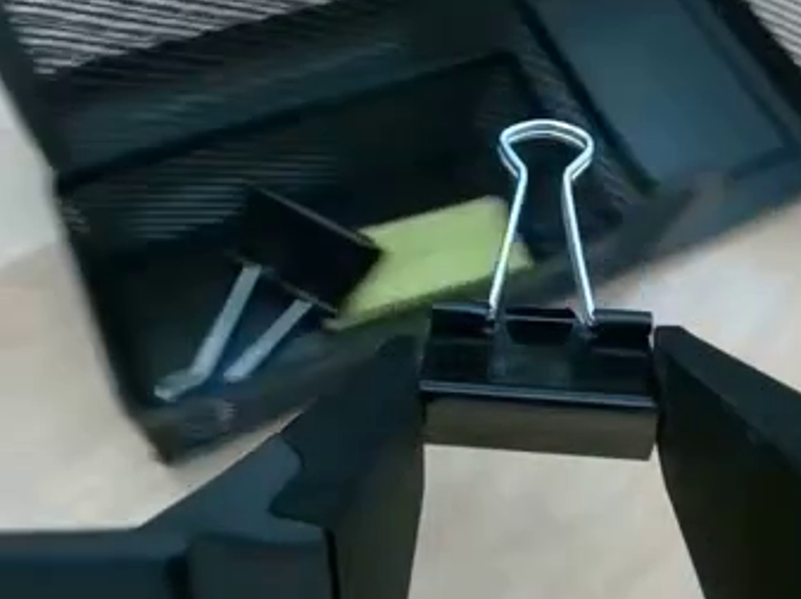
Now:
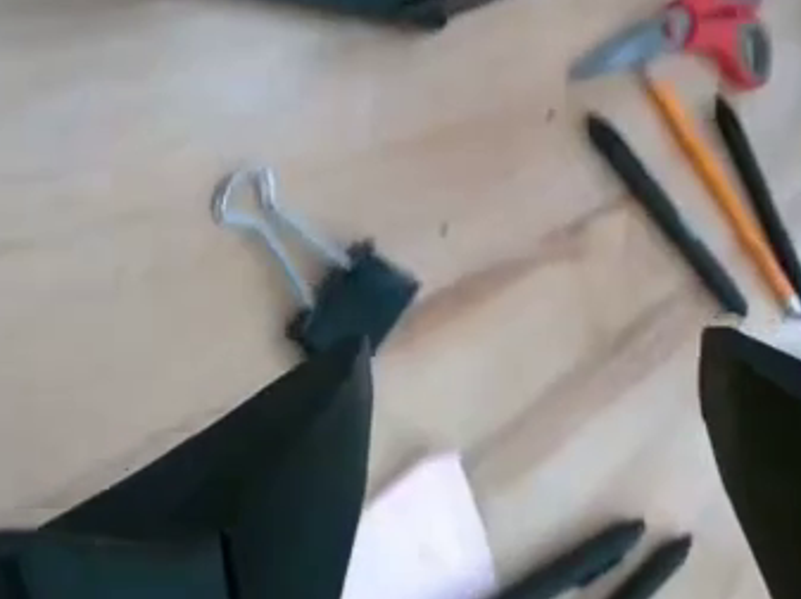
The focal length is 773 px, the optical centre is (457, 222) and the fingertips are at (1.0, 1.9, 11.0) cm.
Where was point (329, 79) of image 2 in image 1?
[799, 269]
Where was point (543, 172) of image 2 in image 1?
out of view
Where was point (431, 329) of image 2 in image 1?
out of view
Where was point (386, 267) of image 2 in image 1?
out of view
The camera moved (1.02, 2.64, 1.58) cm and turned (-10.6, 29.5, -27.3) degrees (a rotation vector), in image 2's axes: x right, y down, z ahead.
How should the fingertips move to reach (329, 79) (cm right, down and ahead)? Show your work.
Match in image 1: (799, 269)
Lens distortion: small
Corrected for the turn = (799, 269) rotated by (10.6, -29.5, 27.3) degrees = (372, 179)
Shift in y = 179 - 79 = 100 px
Pixels from centre = 179 - 222 = -43 px
Depth = (focal length × move down - pixels from centre × move ahead) / shift = (773 × 2.64 - (-43) × 1.58) / 100 = (2040.72 - (-67.94)) / 100 = 2108.66 / 100 = 21.1 cm
Right of the camera = (x - centre x) × depth / focal length = (329 - 457) × 21.1 / 773 = -3.5 cm
Down from the camera = (y - centre y) × depth / focal length = (79 - 222) × 21.1 / 773 = -3.9 cm
Offset = (right, down, depth) - fingertips = (-3.5, -3.9, 21.1) - (1.0, 1.9, 11.0) = (-4.5, -5.8, 10.1) cm
Between the fingers? no
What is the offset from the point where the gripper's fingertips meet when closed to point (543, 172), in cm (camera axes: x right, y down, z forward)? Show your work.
Match in image 1: out of view, so can't triangulate
Estimated depth ≈ 26.9 cm
Right of the camera = (x - centre x) × depth / focal length = (543 - 457) × 26.9 / 773 = 3.0 cm
Down from the camera = (y - centre y) × depth / focal length = (172 - 222) × 26.9 / 773 = -1.7 cm
Offset = (right, down, depth) - fingertips = (3.0, -1.7, 26.9) - (1.0, 1.9, 11.0) = (2.0, -3.6, 15.9) cm
Between the fingers? no
